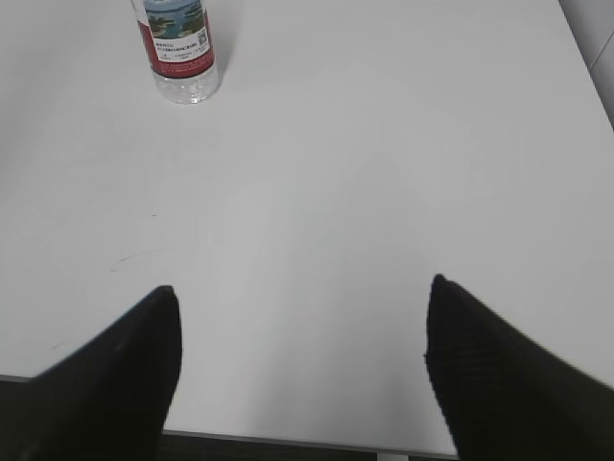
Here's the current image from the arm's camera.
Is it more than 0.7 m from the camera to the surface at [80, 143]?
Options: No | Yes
No

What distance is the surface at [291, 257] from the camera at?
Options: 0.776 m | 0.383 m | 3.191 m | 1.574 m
0.383 m

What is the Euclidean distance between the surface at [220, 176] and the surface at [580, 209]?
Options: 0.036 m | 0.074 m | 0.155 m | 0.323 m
0.323 m

